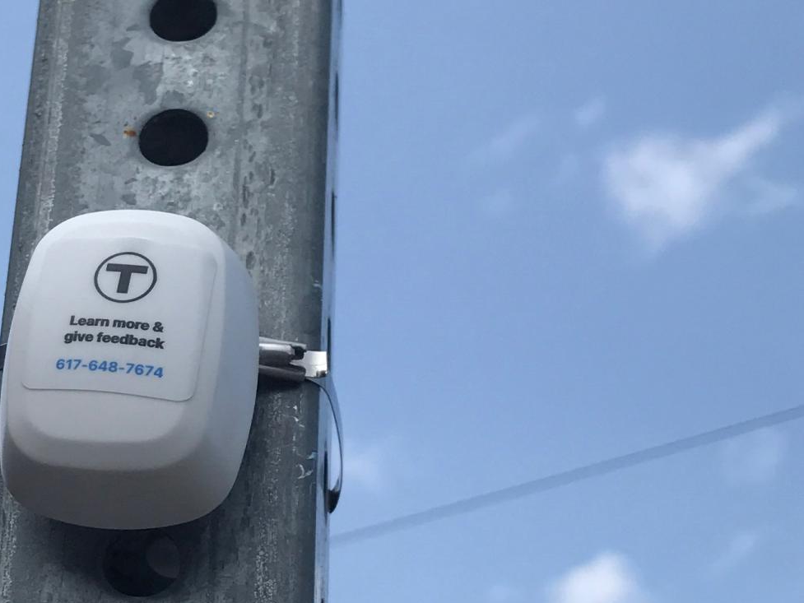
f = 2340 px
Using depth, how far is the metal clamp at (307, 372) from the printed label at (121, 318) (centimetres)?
5.2
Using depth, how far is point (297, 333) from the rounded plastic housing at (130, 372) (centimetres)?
5.6
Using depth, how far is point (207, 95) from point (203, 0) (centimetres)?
3.6
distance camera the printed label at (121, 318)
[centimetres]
51.3
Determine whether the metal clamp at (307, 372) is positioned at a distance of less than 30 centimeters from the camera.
Nope
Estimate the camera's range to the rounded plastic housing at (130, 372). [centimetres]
50.8
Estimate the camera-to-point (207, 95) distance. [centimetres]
56.8
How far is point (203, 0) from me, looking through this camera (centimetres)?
59.2
